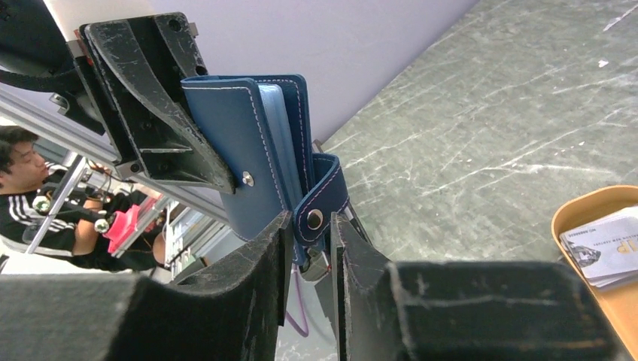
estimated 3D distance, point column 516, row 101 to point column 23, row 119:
33 inches
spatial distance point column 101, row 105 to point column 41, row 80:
3 inches
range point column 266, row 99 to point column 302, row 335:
20 inches
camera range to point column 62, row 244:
49 inches
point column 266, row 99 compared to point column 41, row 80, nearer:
Point column 266, row 99
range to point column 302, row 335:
22 inches
